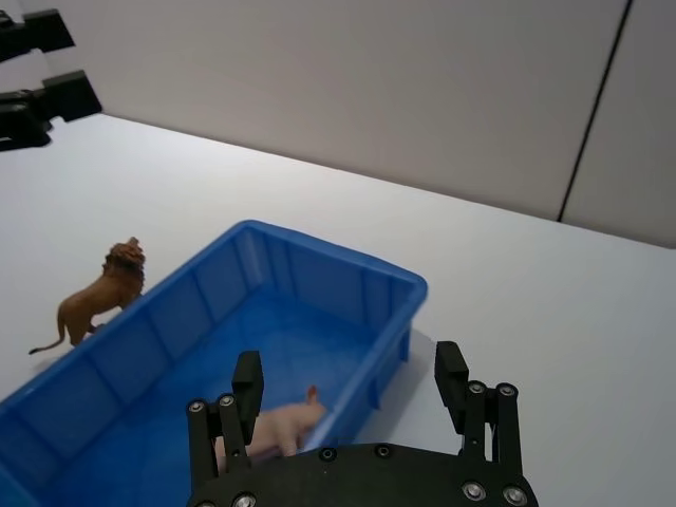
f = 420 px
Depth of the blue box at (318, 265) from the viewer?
340 millimeters

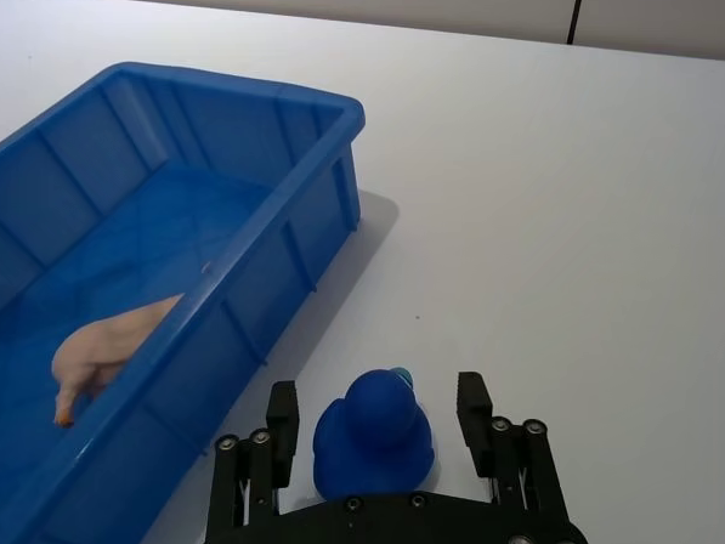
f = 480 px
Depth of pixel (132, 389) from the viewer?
151 millimeters

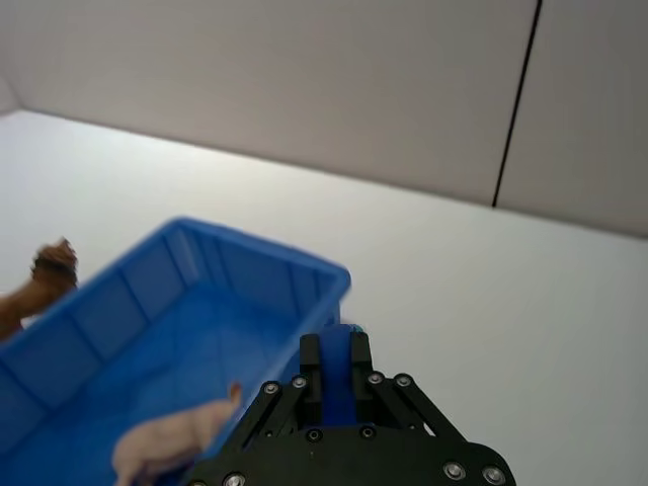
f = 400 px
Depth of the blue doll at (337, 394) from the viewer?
156 millimeters

